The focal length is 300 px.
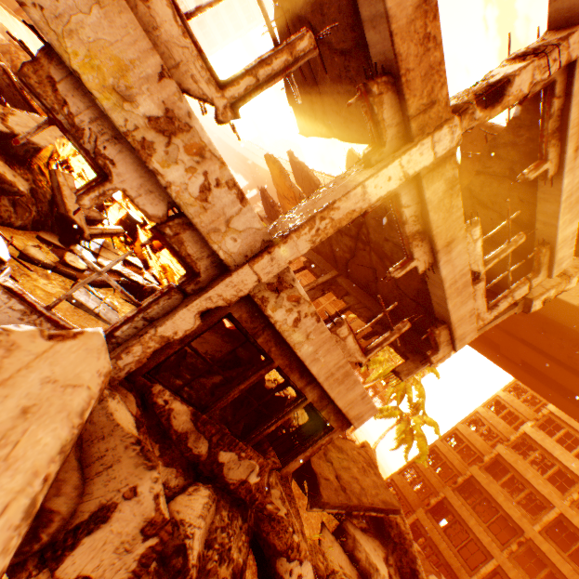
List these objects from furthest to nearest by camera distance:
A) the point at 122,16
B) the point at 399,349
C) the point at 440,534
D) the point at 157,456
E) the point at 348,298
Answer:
the point at 440,534, the point at 348,298, the point at 399,349, the point at 157,456, the point at 122,16

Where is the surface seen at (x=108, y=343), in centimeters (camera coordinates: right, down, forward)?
(-230, 68, 377)

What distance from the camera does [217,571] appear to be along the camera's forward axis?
378cm

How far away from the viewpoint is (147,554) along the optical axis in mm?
2765

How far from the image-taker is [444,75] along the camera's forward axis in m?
3.75

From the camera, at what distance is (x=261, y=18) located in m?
58.3

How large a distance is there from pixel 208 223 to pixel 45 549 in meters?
3.34

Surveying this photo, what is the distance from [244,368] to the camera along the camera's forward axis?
6.82m

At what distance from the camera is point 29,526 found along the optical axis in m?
2.07

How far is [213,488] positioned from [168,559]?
84 centimetres

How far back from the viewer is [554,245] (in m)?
6.65

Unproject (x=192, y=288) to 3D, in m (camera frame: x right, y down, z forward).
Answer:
(-1.26, -0.01, 3.86)

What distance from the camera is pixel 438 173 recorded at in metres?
4.43

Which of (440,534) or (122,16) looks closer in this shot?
(122,16)

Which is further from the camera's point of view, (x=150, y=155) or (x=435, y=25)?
(x=435, y=25)

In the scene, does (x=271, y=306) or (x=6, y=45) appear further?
(x=6, y=45)

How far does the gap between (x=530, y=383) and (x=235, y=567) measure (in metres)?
27.3

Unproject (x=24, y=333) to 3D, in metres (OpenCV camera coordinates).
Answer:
(-2.09, 0.34, 2.34)

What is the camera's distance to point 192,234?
3.55 meters

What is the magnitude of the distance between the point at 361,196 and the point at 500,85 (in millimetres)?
2521

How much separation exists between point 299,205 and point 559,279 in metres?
8.36

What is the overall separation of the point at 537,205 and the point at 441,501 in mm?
28964

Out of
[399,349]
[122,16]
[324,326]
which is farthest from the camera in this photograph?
[399,349]
